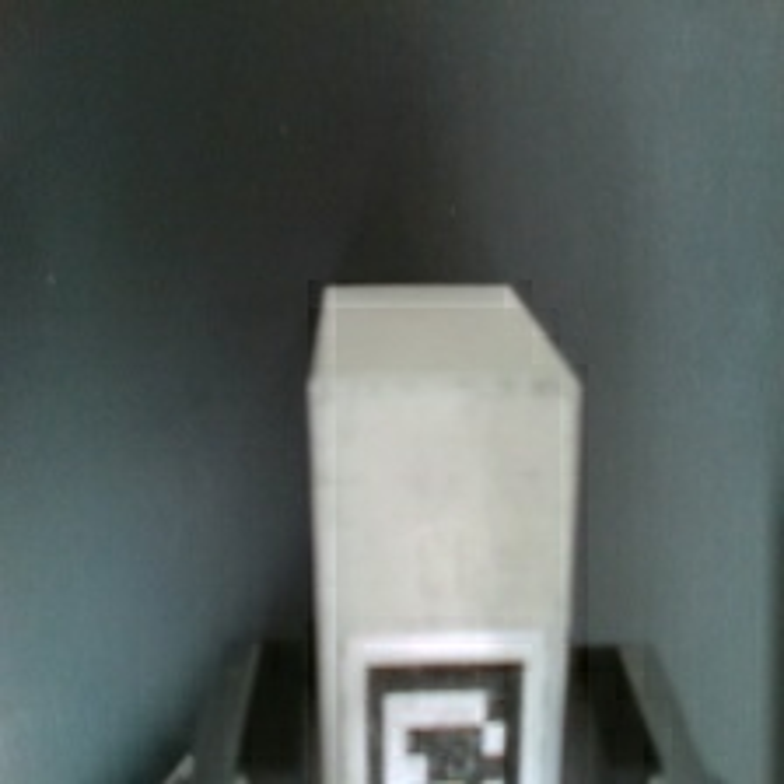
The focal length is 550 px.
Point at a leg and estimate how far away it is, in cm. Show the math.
Pixel: (439, 456)
Opposite edges: (313, 535), (572, 535)
Span in pixels = 572 − 313 = 259 px
Real span ≈ 3.1 cm
Distance = focal length × real span / span in pixels = 550 × 3.1 / 259 = 6.6 cm
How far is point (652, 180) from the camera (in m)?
0.090
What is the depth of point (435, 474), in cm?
6.3
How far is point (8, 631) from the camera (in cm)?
9.4
